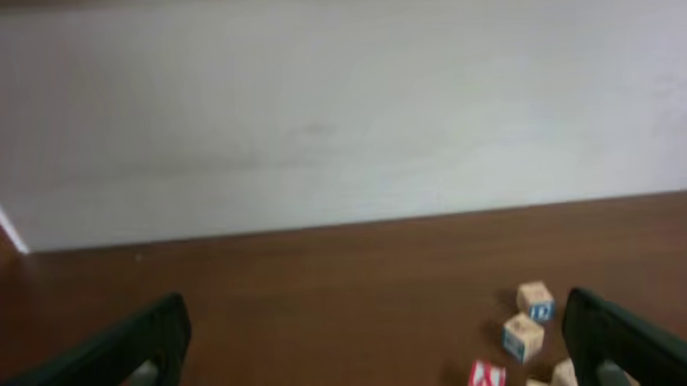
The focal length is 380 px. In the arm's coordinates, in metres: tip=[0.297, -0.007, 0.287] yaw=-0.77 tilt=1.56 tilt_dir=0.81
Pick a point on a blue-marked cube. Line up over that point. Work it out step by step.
Blue-marked cube: pixel (534, 299)
Going straight down, the gripper lands: below the image
Offset right in the image: about 0.162 m
Offset up in the image: about 0.260 m
Image right, in the arm's axes = (cos(yaw), sin(yaw)) = (cos(-0.77), sin(-0.77)) = (0.718, -0.696)
Image up, in the arm's axes = (-sin(yaw), cos(yaw)) = (0.696, 0.718)
Move = offset right * image right + offset up * image up = 0.162 * (0.718, -0.696) + 0.260 * (0.696, 0.718) = (0.297, 0.074) m
Goal = tip + move = (0.297, -0.007) + (0.297, 0.074) = (0.594, 0.067) m
Distance to move = sqrt(0.297^2 + 0.074^2) = 0.306 m
Lined up already (within 0.02 m)? 0.306 >= 0.02, so no
